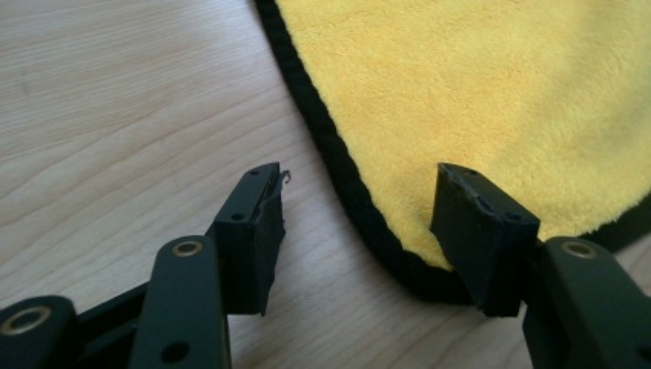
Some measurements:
Looking at this photo, what's the depth of the surface at 380,148? (Unit: mm) Tell me briefly.
The depth of the surface at 380,148 is 125 millimetres.

For the surface at 498,123 and the surface at 82,342, which is farther from the camera? Use a full sentence.
Of the pair the surface at 498,123 and the surface at 82,342, the one farther out is the surface at 498,123.

Checking: how far is the surface at 390,51 from my camera right now? (Unit: mm) Use a full sentence.
The surface at 390,51 lies at roughly 151 millimetres from the camera.

Let me check the distance from the surface at 498,123 to the surface at 56,191. (Unit: mm) Use a full sentence.
In the real scene, the surface at 498,123 and the surface at 56,191 are separated by 165 millimetres, point to point.

How far is the surface at 349,286 from where the picture was taken? (Unit: mm) Use a full sentence.
Relative to the camera, the surface at 349,286 sits at a depth of 102 millimetres.

What is the Euclidean distance between the surface at 390,51 and the surface at 380,148? (Unit: mm) Use a full sentence.
The estimated distance from the surface at 380,148 to the surface at 390,51 is 54 millimetres.

How far does the camera sit from the surface at 76,192? (Unit: mm) Tell me briefly.
The surface at 76,192 sits 114 millimetres from the camera.

